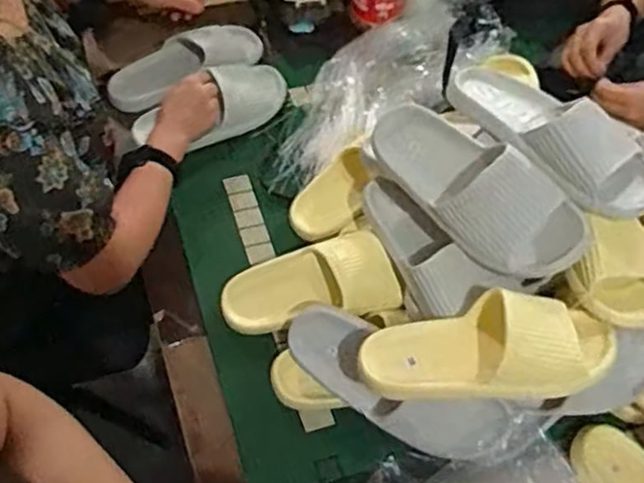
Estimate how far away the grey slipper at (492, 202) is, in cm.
75.8
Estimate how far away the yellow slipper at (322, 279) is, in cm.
84.6
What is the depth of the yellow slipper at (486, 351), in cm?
68.3
